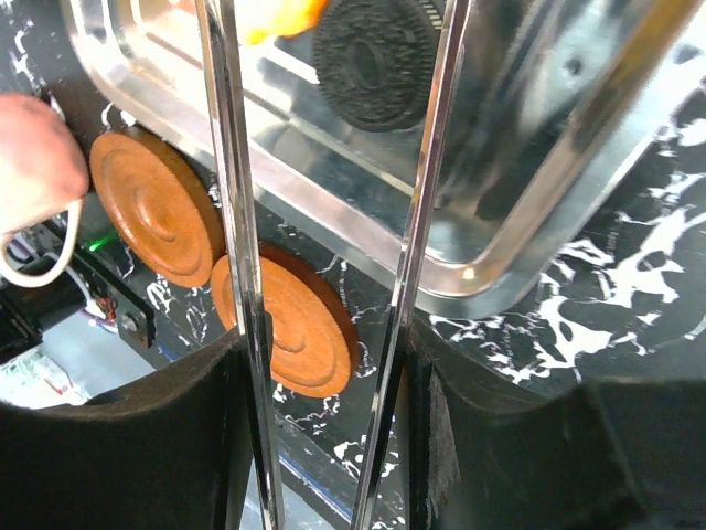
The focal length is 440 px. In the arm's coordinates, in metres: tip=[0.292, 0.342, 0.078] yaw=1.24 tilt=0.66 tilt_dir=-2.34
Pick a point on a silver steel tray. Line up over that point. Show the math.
Silver steel tray: pixel (521, 190)
Where the gripper would land: (407, 246)
Gap right in the picture ≈ 0.040 m
Gap up in the picture ≈ 0.037 m
Picture right, in the arm's axes = (cos(yaw), sin(yaw)) = (cos(1.24), sin(1.24)) = (0.325, 0.946)
Picture up, in the arm's axes = (-sin(yaw), cos(yaw)) = (-0.946, 0.325)
Move = gap right × picture right + gap up × picture up = 0.040 × (0.325, 0.946) + 0.037 × (-0.946, 0.325) = (-0.022, 0.050) m
Target = tip + move = (0.292, 0.342) + (-0.022, 0.050) = (0.270, 0.392) m
Length of the move = √((-0.022)² + 0.050²) = 0.055 m
Lined up already (within 0.02 m)? 0.055 ≥ 0.02, so no
